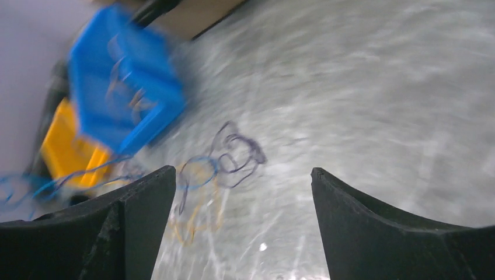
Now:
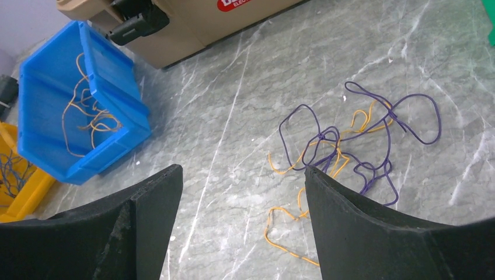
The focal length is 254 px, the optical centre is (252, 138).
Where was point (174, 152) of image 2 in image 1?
[207, 123]
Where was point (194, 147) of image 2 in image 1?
[224, 118]
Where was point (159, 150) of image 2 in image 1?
[194, 122]
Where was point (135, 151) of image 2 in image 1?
[174, 123]
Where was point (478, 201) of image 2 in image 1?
out of view
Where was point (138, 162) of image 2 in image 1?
[177, 133]
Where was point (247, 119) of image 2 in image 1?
[271, 88]
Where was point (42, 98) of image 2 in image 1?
[91, 81]
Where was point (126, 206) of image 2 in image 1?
on the gripper
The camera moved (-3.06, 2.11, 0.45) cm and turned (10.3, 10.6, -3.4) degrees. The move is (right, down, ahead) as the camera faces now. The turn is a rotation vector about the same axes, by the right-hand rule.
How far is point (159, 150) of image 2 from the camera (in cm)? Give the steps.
Match in image 1: (194, 122)
Lens distortion: small
Corrected for the turn = (194, 122) rotated by (-10.3, -10.6, 3.4) degrees = (141, 163)
Parallax in x = 141 − 159 = -18 px
Pixels from centre = 141 − 252 = -111 px
Depth = (focal length × move right − pixels from centre × move ahead) ÷ parallax = (254 × (-3.06) − (-111) × 0.45) ÷ (-18) = (-777.24 − (-49.95)) ÷ (-18) = -727.29 ÷ (-18) = 40.4 cm
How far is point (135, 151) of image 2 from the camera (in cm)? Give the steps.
Match in image 1: (174, 123)
Lens distortion: small
Corrected for the turn = (174, 123) rotated by (-10.3, -10.6, 3.4) degrees = (118, 163)
Parallax in x = 118 − 135 = -17 px
Pixels from centre = 118 − 252 = -134 px
Depth = (focal length × move right − pixels from centre × move ahead) ÷ parallax = (254 × (-3.06) − (-134) × 0.45) ÷ (-17) = (-777.24 − (-60.3)) ÷ (-17) = -716.94 ÷ (-17) = 42.2 cm
